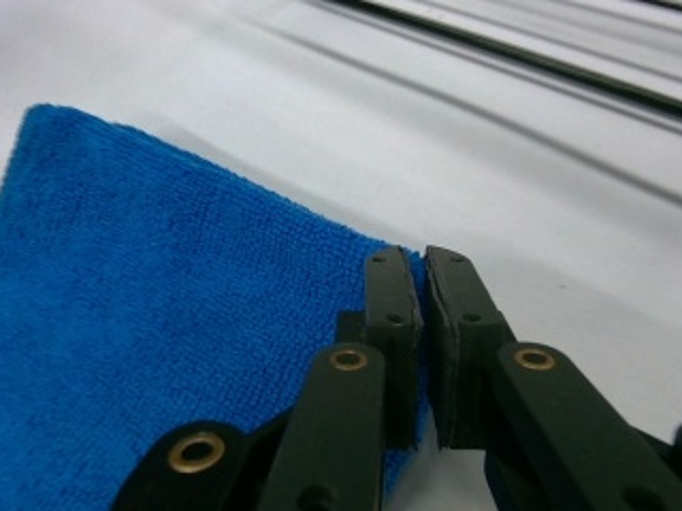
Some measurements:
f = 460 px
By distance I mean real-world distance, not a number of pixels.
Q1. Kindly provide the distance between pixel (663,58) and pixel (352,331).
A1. Around 5.3 inches, point to point.

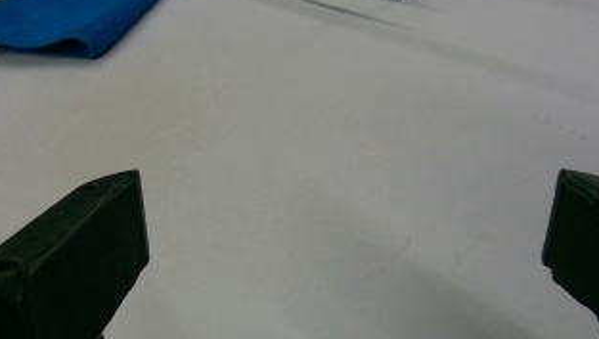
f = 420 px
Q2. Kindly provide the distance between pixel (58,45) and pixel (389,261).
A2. Around 12.4 inches, point to point.

